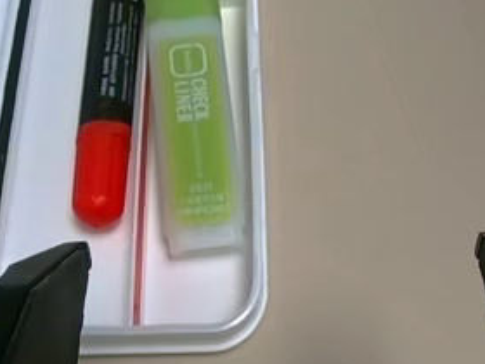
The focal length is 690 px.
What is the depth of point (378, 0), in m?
0.263
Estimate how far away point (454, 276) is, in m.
0.211
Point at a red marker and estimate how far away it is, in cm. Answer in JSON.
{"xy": [106, 78], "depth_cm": 22.9}
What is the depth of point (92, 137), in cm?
22.0
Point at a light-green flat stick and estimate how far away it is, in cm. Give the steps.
Location: (191, 96)
Endpoints: (151, 99), (227, 92)
Span in the image = √((227 - 151)² + (99 - 92)²) = 76 px
Physical span ≈ 2.5 cm
Depth = focal length × physical span / span in the image = 690 × 2.5 / 76 = 22.7 cm
